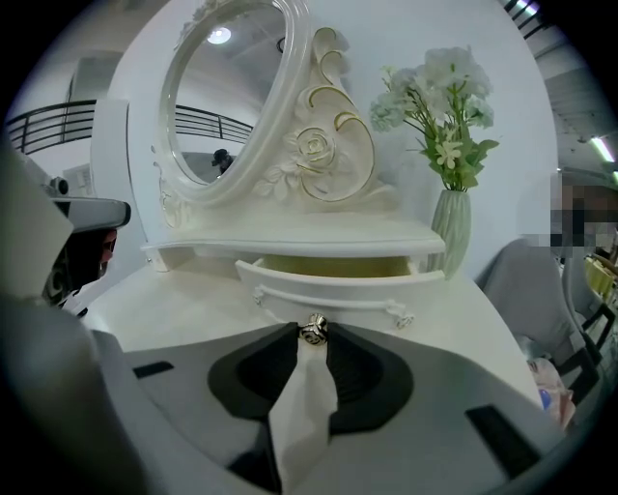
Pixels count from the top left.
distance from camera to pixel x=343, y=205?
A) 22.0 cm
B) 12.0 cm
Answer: A) 22.0 cm
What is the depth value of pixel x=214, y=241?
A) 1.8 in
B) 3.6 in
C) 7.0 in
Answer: C) 7.0 in
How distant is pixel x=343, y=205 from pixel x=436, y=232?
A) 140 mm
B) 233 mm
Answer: A) 140 mm
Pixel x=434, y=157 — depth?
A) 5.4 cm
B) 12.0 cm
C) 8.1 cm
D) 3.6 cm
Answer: B) 12.0 cm
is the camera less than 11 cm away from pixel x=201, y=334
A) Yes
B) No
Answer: B) No
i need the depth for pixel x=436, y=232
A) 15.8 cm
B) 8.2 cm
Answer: A) 15.8 cm
